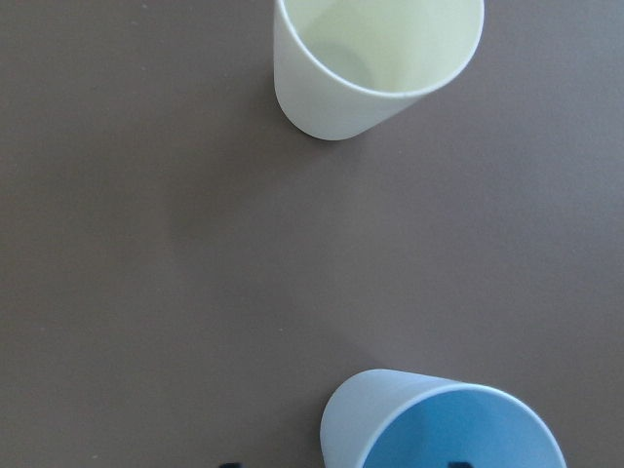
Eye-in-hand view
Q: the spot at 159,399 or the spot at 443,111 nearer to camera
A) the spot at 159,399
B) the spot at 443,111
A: A) the spot at 159,399
